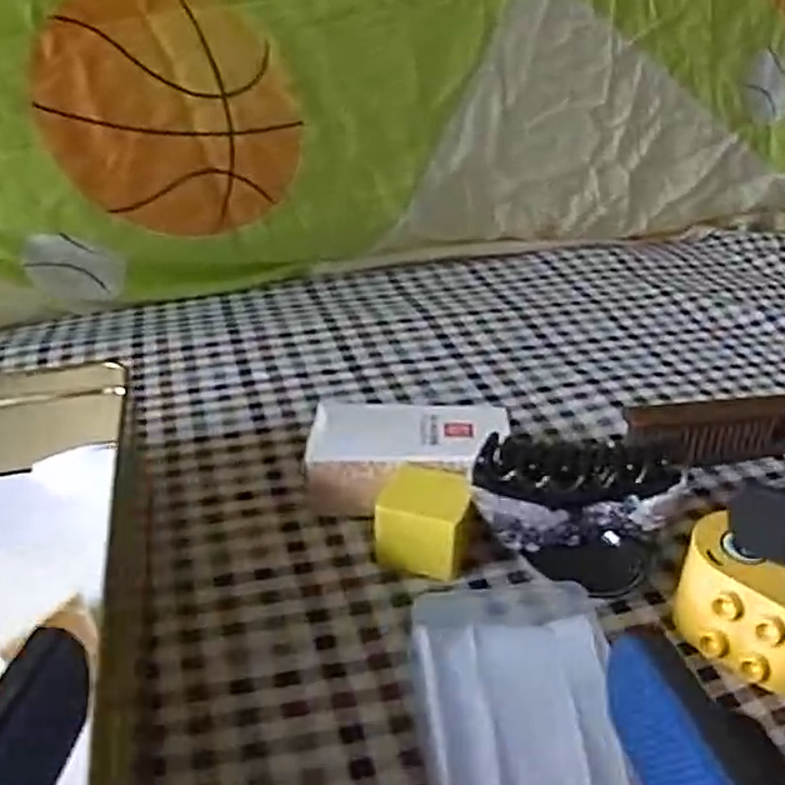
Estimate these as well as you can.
Operator: For someone standing in front of the camera and facing it, is the brown comb to their left or right?
a: right b: left
Robot: b
Operator: If we want the yellow cube at (425, 505) and the brown comb less likely to touch, which way should the yellow cube at (425, 505) be nudged sideways in the picture, left or right?
a: left b: right
Robot: a
Operator: On a centred gripper, which side is a bumper pad against the gold tin box at (8, 420) least needed, right or left?
a: right b: left
Robot: a
